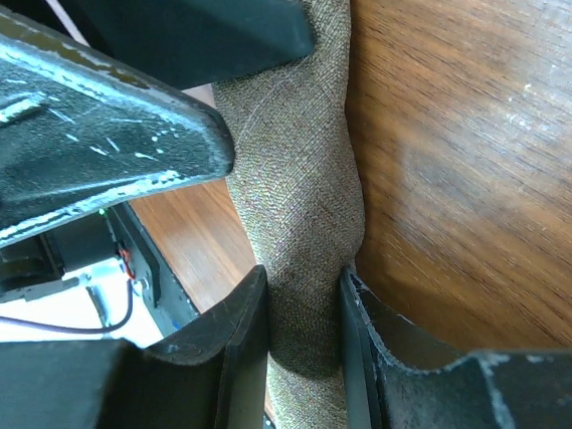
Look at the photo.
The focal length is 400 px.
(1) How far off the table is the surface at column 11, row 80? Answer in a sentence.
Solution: The surface at column 11, row 80 is 8.5 cm above the table.
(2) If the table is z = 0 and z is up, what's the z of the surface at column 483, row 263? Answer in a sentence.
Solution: Measured up from the table, the surface at column 483, row 263 is at 0.0 cm.
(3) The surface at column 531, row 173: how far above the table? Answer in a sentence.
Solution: Relative to the table, the height of the surface at column 531, row 173 is 0.0 cm.
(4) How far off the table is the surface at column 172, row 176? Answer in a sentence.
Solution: Measured up from the table, the surface at column 172, row 176 is at 6.5 cm.
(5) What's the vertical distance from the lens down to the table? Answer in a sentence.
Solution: The lens's height over the table is 9.1 cm.
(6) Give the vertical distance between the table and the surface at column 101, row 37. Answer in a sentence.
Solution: Relative to the table, the height of the surface at column 101, row 37 is 5.3 cm.
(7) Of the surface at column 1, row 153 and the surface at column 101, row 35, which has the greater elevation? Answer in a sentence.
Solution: Of the surface at column 1, row 153 and the surface at column 101, row 35, the surface at column 1, row 153 is higher.
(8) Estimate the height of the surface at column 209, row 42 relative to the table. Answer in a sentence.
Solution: Measured up from the table, the surface at column 209, row 42 is at 3.3 cm.
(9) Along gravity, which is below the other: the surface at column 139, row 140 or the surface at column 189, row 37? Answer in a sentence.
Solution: Of the surface at column 139, row 140 and the surface at column 189, row 37, the surface at column 189, row 37 is lower.
